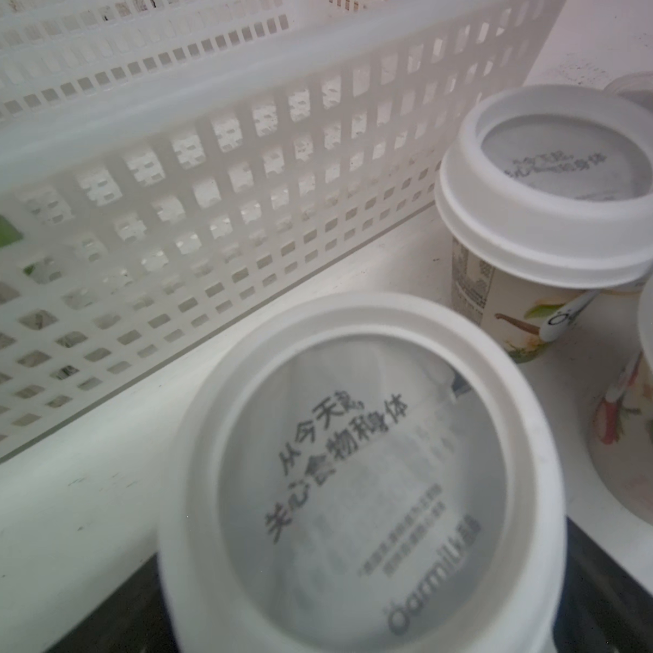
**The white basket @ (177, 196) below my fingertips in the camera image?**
nope

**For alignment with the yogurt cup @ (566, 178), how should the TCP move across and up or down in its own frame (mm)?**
right 58, then up 74

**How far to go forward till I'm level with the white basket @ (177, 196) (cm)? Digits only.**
4.2

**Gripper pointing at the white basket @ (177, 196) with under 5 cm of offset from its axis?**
nope

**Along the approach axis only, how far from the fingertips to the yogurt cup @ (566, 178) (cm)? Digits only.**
5.9

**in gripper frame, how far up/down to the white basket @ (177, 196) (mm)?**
up 71

